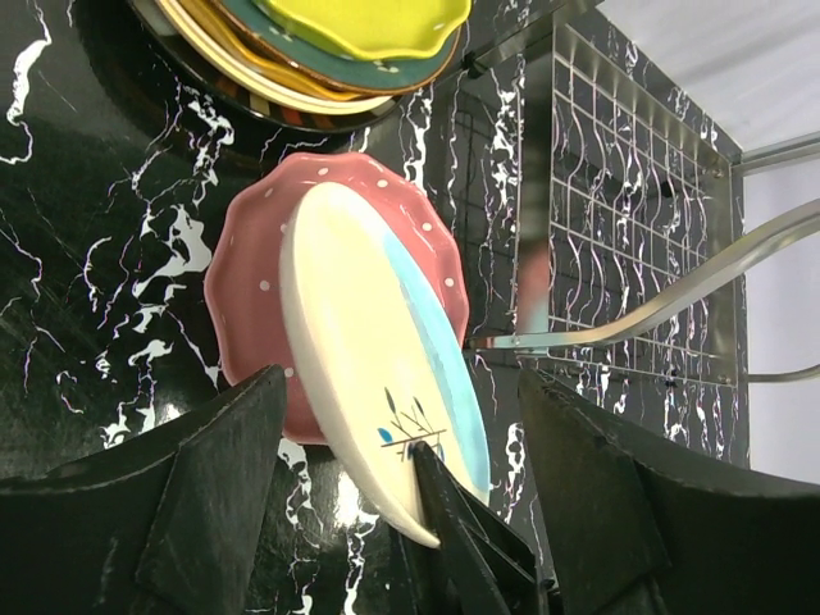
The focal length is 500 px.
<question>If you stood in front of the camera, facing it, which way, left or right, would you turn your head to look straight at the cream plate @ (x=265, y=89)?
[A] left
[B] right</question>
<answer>B</answer>
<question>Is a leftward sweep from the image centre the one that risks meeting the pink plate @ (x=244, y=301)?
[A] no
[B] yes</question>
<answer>B</answer>
